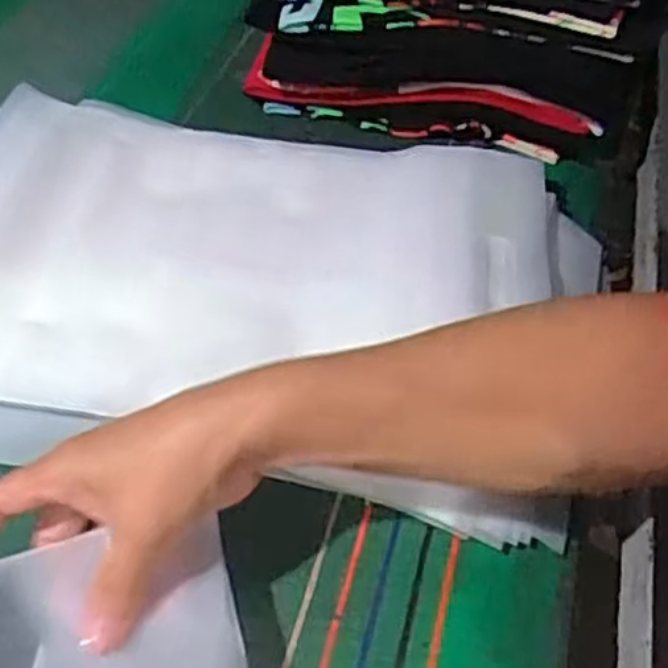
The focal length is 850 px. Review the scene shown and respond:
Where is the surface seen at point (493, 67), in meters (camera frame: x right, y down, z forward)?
(0.116, -0.195, 0.619)

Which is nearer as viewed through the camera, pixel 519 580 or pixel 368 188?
pixel 519 580

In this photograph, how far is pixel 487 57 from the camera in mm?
613

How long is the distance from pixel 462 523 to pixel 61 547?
0.20 metres

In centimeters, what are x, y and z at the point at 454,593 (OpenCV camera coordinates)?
(5.8, 12.5, 43.3)

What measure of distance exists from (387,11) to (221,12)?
452mm

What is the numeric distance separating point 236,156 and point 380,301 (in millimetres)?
166

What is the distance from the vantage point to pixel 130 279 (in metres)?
0.55

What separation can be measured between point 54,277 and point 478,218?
27.7 cm

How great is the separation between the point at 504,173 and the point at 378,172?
0.09m

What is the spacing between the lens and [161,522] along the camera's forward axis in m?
0.37

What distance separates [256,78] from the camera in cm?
65.6

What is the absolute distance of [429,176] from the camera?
591mm

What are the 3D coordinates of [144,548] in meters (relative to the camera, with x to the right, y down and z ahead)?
(-0.081, 0.090, 0.366)

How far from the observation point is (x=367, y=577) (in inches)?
17.00

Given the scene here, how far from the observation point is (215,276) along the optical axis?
555mm

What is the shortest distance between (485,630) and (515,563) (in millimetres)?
36

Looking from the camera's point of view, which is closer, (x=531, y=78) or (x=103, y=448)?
(x=103, y=448)

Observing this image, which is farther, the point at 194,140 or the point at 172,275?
the point at 194,140

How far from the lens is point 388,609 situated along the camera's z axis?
1.395 ft

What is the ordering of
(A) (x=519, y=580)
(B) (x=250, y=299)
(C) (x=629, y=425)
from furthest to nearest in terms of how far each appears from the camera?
1. (B) (x=250, y=299)
2. (A) (x=519, y=580)
3. (C) (x=629, y=425)

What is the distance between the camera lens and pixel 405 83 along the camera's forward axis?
0.64m

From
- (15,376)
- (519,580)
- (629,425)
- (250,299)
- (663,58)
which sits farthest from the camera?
(663,58)
